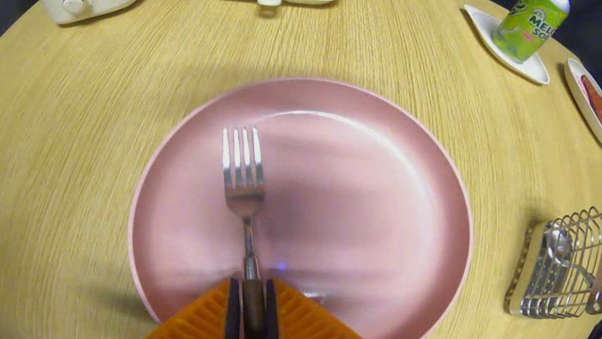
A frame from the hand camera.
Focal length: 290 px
The camera is separated from the fork at (244, 177) by 0.176 meters.
The camera is separated from the wooden table at (52, 146) by 0.173 meters.
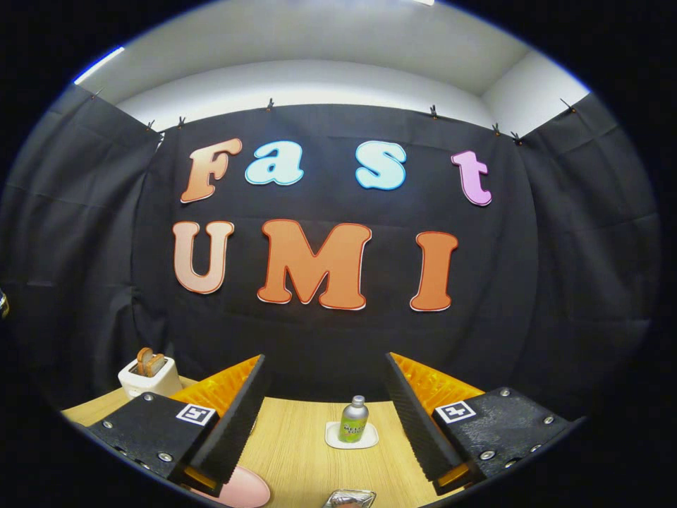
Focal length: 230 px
The camera is separated from the spot at (252, 279) by 0.739 meters.
The camera is separated from the spot at (249, 262) by 0.742 meters.
